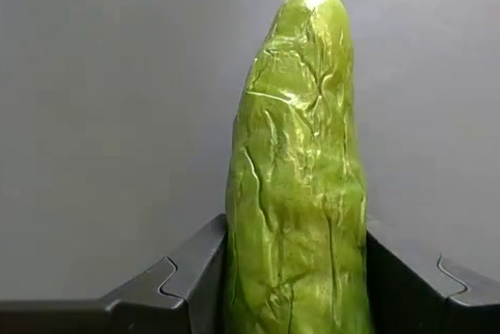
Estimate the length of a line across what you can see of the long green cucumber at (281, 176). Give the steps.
Physical size ~ 3.5 cm
Edge pixels: (229, 176), (364, 176)
Size in the image = 364 - 229 = 135 px
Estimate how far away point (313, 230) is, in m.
0.08
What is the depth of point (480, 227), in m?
0.15
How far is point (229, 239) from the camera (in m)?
0.08
